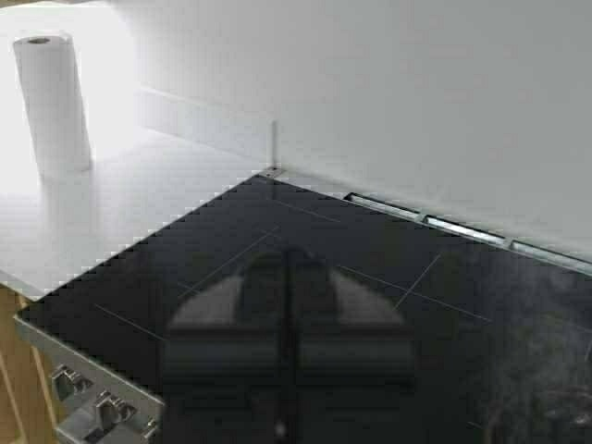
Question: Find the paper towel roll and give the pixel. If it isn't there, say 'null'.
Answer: (51, 102)

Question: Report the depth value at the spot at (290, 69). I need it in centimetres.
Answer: Roughly 117.9cm.

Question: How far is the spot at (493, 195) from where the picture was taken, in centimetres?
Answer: 105.8cm.

